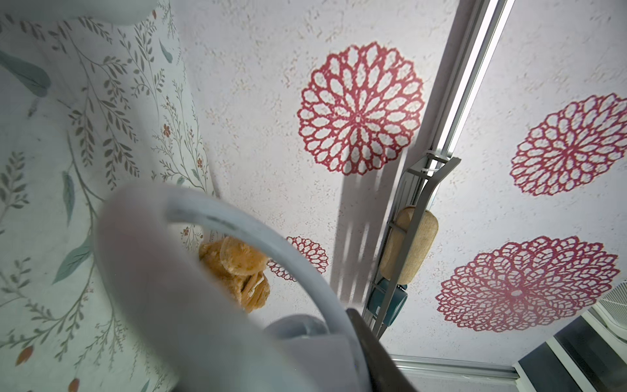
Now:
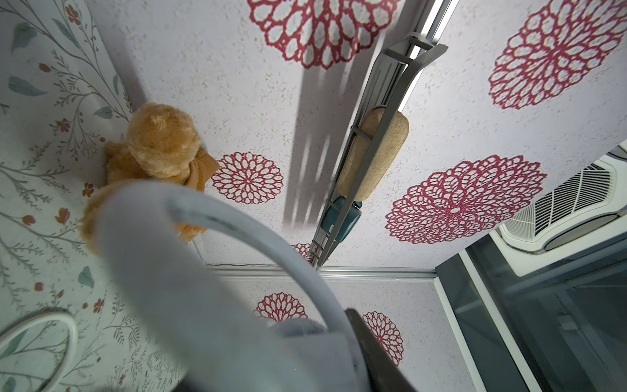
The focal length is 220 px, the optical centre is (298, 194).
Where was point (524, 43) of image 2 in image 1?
[534, 147]
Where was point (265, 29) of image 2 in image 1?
[315, 154]
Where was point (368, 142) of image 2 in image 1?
[404, 235]
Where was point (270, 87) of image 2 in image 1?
[318, 189]
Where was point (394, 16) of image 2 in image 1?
[413, 139]
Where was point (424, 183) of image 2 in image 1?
[471, 264]
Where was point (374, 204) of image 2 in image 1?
[420, 284]
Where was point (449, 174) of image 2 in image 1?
[497, 255]
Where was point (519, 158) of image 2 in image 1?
[574, 239]
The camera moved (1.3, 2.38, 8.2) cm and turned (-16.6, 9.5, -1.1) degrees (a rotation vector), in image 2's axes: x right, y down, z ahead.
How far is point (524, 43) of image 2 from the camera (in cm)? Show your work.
Match in image 1: (534, 147)
Lens distortion: small, but non-square pixels can throw off triangulation
Depth ≈ 31.9 cm
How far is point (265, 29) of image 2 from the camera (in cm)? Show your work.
Match in image 1: (315, 154)
Lens distortion: small, but non-square pixels can throw off triangulation
Depth ≈ 30.6 cm
